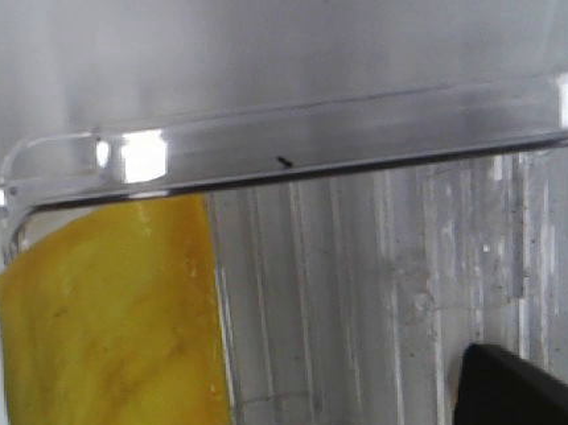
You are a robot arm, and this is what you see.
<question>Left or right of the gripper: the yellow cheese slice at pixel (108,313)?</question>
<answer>left</answer>
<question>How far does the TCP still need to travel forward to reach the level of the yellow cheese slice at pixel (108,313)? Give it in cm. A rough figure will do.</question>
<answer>4</answer>
